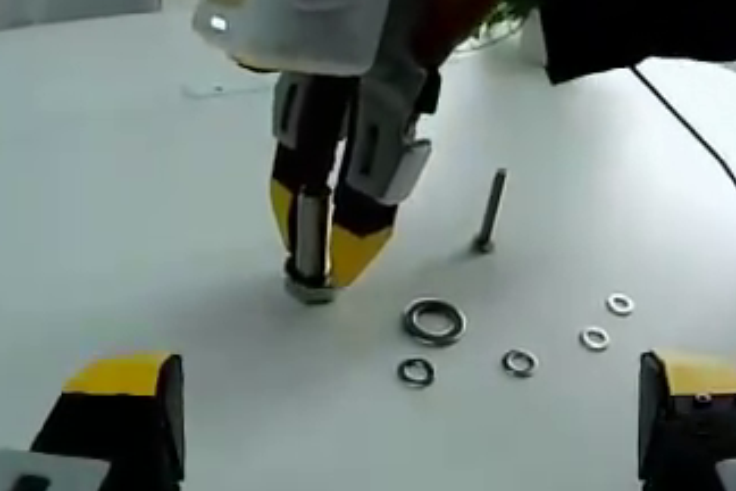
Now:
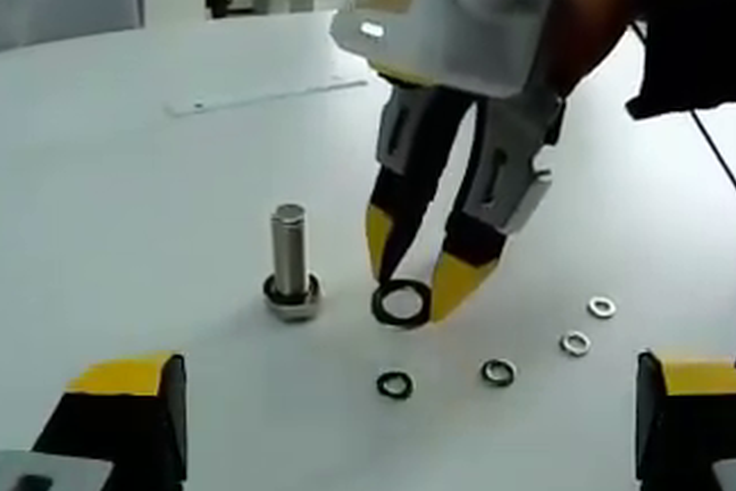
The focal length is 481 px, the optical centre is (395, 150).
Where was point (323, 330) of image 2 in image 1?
[344, 313]
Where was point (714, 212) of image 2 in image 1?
[726, 217]
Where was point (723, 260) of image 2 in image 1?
out of view
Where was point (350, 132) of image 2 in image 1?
hidden
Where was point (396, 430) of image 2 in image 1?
[410, 420]
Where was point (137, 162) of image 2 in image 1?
[152, 139]
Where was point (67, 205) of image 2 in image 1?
[78, 178]
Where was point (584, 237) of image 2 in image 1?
[602, 235]
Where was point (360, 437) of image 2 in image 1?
[374, 424]
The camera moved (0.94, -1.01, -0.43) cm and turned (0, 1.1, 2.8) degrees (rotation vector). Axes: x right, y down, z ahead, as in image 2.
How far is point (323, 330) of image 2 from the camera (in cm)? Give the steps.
In image 1: (344, 313)
Lens distortion: too large to triangulate
Estimated depth ≈ 25.4 cm
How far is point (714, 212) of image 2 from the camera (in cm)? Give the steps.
In image 1: (726, 217)
Lens distortion: too large to triangulate
Estimated depth ≈ 42.5 cm
